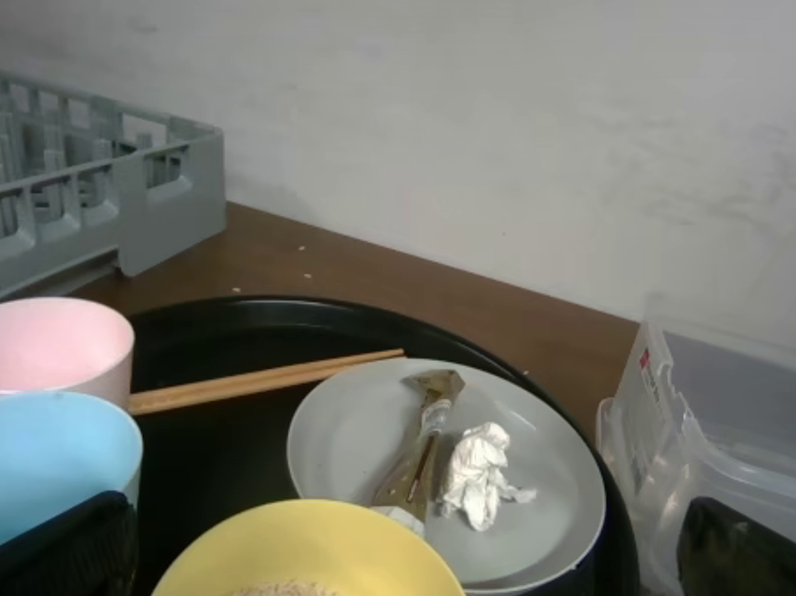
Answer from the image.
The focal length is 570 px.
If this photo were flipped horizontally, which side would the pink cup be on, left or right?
right
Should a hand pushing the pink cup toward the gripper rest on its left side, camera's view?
yes
